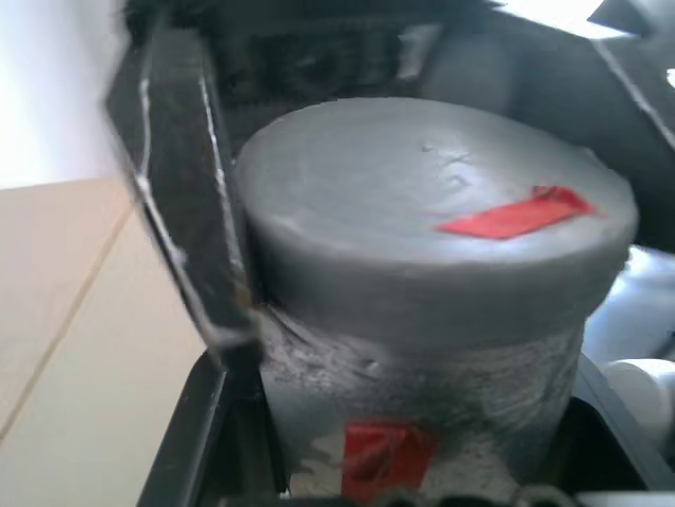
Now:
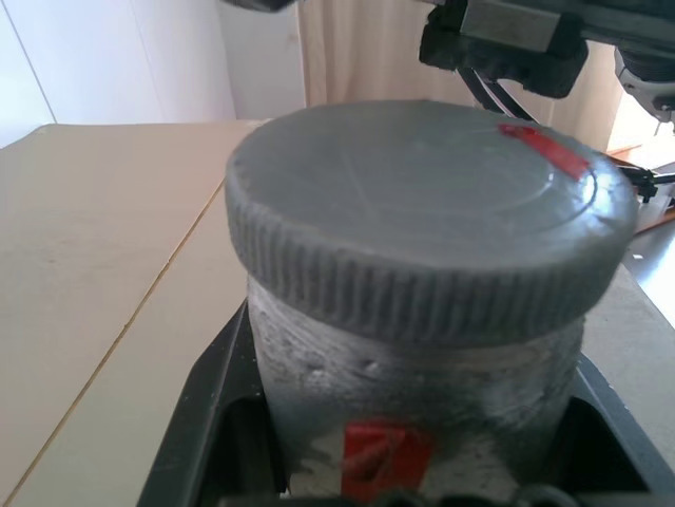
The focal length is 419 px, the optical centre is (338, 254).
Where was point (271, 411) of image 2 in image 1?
on the gripper
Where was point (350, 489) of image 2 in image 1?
on the gripper
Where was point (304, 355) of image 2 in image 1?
moved
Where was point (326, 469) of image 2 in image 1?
on the gripper
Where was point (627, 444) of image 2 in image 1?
on the gripper
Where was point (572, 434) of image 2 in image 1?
on the gripper
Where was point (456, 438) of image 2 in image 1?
on the gripper
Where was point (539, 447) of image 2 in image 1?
on the gripper
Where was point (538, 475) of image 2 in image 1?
on the gripper
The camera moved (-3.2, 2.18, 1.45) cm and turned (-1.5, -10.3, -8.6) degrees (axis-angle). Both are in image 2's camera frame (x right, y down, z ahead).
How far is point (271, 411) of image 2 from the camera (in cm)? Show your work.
Match in image 1: it moves with the camera, so can't triangulate
Estimated depth ≈ 6.2 cm
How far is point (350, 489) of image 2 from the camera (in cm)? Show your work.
Match in image 1: it moves with the camera, so can't triangulate
Estimated depth ≈ 6.0 cm
